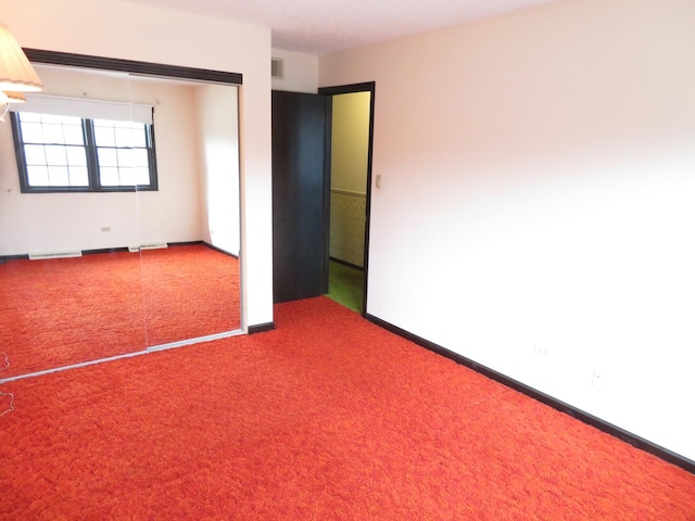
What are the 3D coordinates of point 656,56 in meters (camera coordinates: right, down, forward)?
(1.53, -1.01, 2.21)

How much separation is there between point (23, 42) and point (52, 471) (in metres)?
2.45

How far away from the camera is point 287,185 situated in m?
4.47

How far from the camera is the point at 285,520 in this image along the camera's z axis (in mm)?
1930

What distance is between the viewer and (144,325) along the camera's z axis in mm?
3611

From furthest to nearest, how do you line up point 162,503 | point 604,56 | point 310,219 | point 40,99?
1. point 310,219
2. point 40,99
3. point 604,56
4. point 162,503

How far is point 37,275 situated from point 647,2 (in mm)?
4118

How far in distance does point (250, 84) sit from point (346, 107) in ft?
8.04

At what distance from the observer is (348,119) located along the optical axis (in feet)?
19.0

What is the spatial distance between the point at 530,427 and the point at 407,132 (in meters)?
2.36

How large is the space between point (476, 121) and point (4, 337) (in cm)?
377

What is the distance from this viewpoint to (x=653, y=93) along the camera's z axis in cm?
224

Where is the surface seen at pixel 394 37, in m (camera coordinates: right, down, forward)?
(0.38, -1.80, 3.60)

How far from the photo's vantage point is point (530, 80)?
2.77 m

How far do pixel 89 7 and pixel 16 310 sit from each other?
7.27ft

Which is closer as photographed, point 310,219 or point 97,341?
point 97,341

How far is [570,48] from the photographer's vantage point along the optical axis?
2545 millimetres

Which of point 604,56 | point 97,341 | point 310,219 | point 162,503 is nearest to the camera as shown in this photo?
point 162,503

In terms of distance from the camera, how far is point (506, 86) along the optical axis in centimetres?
292

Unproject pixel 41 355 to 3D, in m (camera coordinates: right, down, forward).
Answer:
(-2.24, 0.70, 3.27)

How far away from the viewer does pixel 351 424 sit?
2629 millimetres

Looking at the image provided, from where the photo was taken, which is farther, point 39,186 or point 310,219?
point 310,219

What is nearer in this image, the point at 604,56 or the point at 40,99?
the point at 604,56
